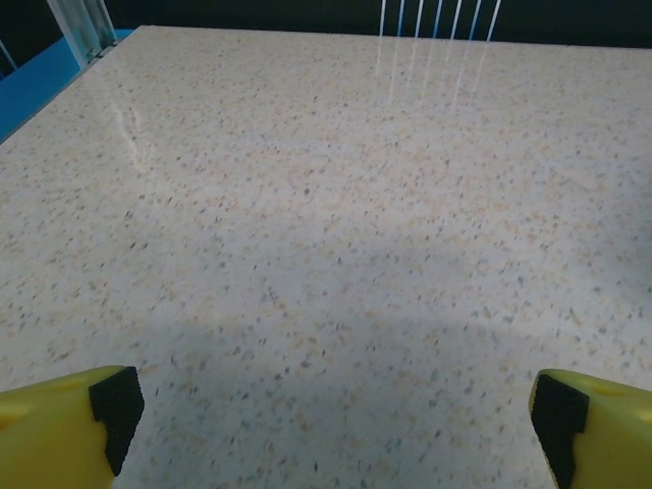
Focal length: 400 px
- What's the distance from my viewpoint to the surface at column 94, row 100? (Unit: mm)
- It's roughly 318 millimeters from the lens.
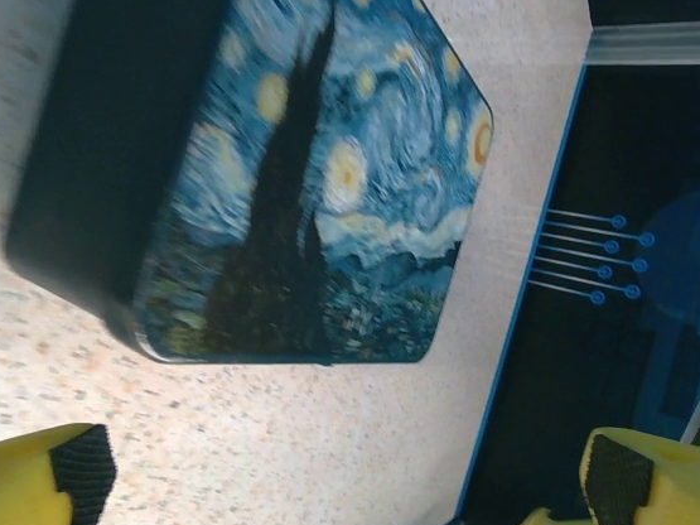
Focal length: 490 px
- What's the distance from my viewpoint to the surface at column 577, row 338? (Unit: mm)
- It's roughly 689 millimeters from the lens.
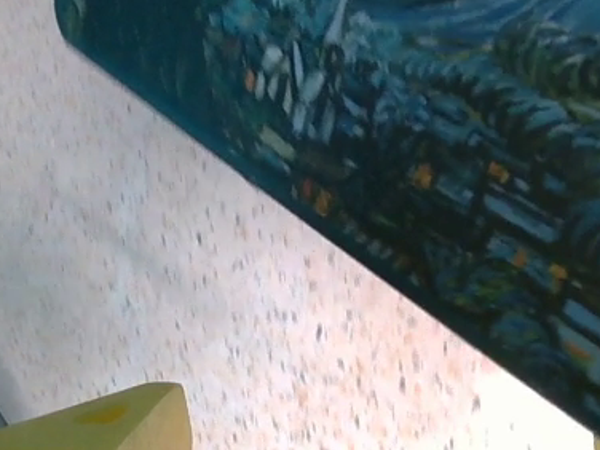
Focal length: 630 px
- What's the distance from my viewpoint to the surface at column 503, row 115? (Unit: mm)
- It's roughly 60 millimeters from the lens.
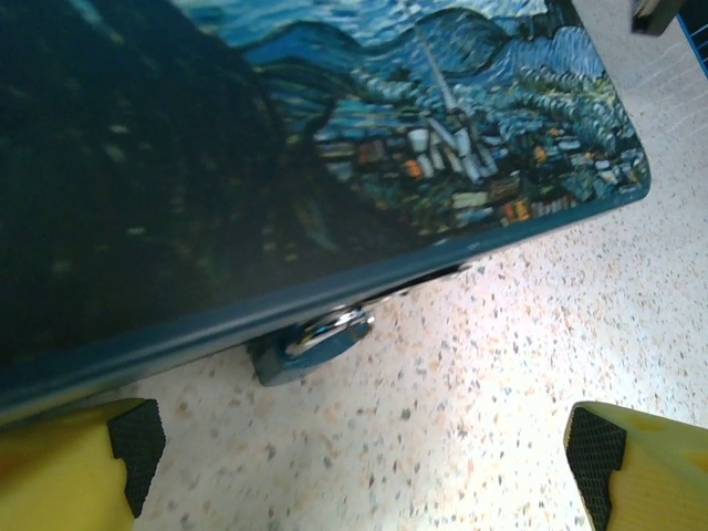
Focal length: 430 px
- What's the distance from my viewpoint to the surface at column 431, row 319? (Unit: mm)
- It's roughly 156 millimeters from the lens.
